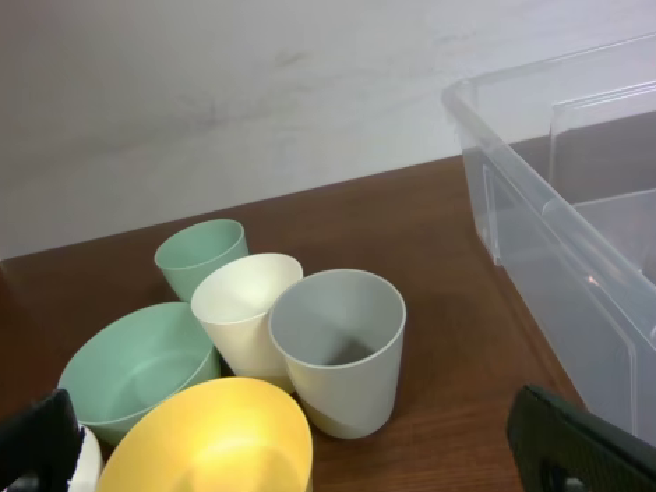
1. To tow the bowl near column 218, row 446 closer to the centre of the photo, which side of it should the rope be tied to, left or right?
right
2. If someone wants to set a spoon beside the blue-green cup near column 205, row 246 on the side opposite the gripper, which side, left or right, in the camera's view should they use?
left
